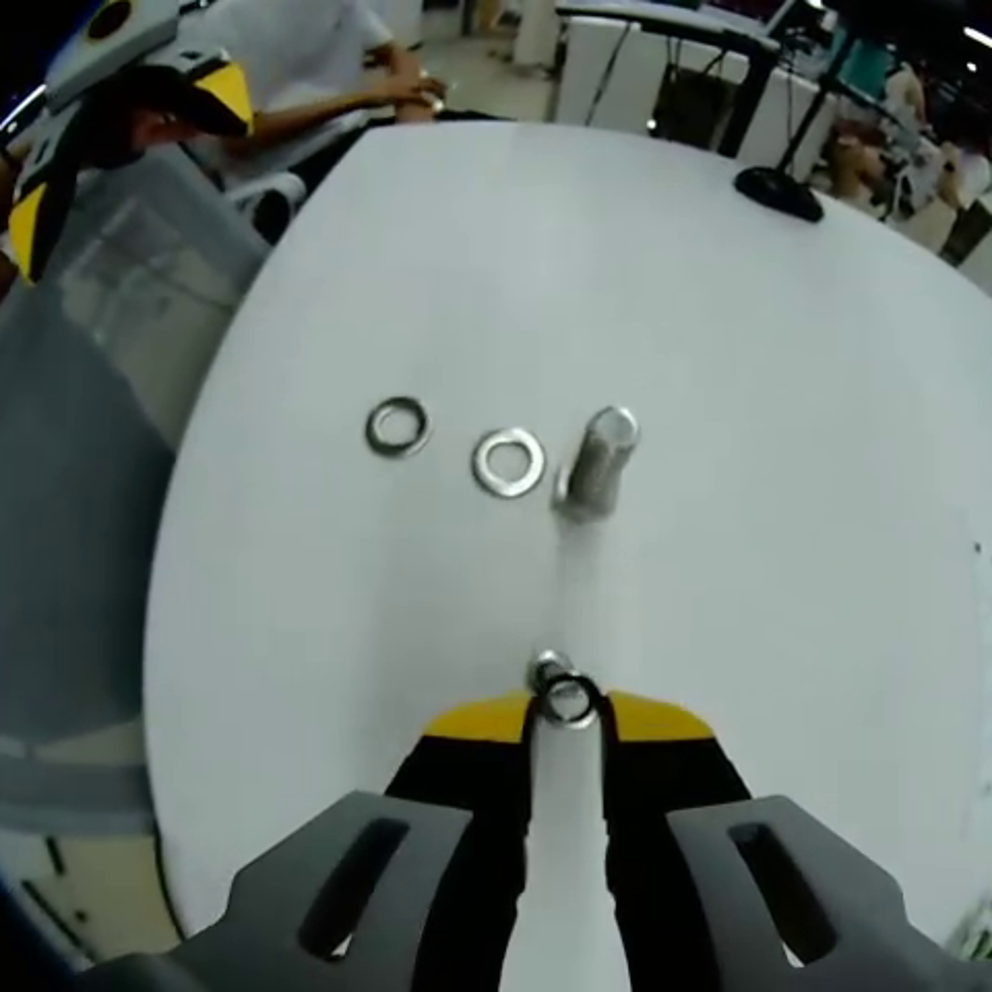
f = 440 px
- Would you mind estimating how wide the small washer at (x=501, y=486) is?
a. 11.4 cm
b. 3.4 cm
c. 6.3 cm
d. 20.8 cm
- b
